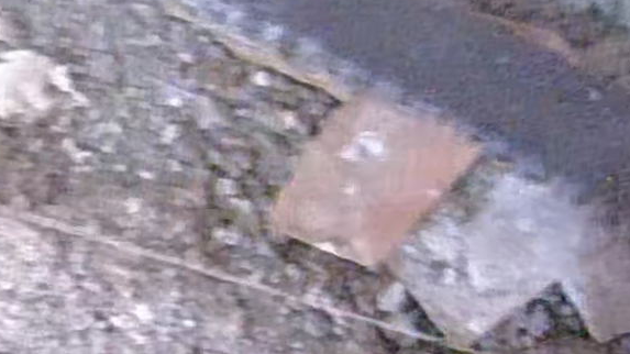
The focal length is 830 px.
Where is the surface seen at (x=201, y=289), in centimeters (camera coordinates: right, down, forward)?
(-5.7, 5.7, 41.4)

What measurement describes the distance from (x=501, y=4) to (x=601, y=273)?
0.493ft

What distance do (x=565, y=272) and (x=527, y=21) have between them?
0.133 metres

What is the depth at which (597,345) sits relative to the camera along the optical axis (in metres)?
0.450

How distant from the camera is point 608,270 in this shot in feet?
1.450

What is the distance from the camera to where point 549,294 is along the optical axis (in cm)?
45.1

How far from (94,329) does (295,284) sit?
104mm

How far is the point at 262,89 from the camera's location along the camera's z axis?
1.438ft

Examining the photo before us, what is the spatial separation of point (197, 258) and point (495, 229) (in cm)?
15.7

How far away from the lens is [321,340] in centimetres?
42.4

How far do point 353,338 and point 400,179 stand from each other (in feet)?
0.281

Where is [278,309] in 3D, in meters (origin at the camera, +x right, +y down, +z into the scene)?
(-0.019, 0.068, 0.421)

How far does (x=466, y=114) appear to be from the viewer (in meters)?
0.419

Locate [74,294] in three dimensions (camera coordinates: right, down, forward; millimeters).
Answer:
(-118, 57, 403)

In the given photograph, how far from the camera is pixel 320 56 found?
0.408m

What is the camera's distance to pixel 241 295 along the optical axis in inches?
16.46

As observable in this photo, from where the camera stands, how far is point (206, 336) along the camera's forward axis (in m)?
0.412

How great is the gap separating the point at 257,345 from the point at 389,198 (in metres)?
0.102
